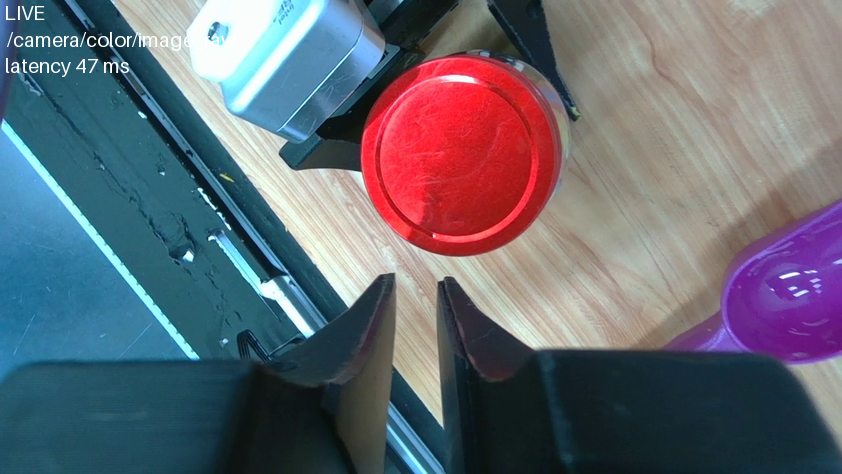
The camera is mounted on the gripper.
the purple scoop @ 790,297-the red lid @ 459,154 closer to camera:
The red lid.
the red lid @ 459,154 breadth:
2.4 inches.
